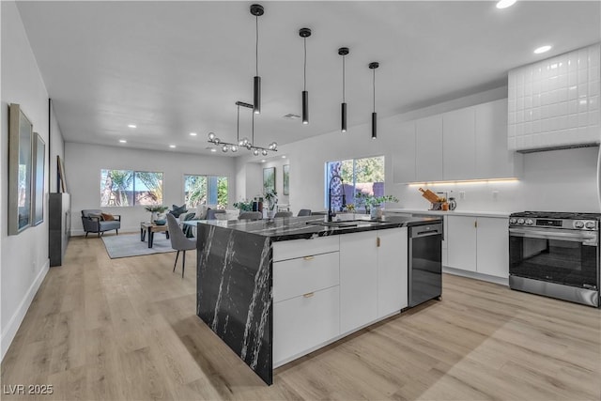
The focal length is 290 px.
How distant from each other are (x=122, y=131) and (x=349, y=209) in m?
6.08

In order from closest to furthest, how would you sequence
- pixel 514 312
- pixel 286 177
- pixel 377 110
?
pixel 514 312, pixel 377 110, pixel 286 177

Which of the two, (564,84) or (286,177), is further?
(286,177)

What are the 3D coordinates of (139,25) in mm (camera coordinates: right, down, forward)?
(-1459, -1582, 2660)

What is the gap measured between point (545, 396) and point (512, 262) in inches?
87.2

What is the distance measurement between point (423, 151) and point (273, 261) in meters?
3.76

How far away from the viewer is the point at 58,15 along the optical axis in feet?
8.27

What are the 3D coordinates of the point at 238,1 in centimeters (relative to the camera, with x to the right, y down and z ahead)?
(-49, -157, 232)

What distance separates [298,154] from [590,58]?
585cm

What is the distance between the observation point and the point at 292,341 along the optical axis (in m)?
1.88

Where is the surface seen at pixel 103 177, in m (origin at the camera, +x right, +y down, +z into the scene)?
(-6.00, -0.72, 8.96)

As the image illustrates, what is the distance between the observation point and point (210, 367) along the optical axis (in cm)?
193

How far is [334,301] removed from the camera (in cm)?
211

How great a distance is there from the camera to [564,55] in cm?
314

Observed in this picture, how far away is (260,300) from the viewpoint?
1809mm

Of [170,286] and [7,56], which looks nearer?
[7,56]

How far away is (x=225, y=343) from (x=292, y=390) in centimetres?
74

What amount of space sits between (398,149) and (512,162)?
1.72m

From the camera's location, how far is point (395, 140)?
512 cm

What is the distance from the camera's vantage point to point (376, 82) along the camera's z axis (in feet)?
13.0

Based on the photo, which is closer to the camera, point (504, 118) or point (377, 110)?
point (504, 118)

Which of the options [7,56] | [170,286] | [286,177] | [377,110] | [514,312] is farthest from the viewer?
[286,177]

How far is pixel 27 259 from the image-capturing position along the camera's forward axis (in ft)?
9.75
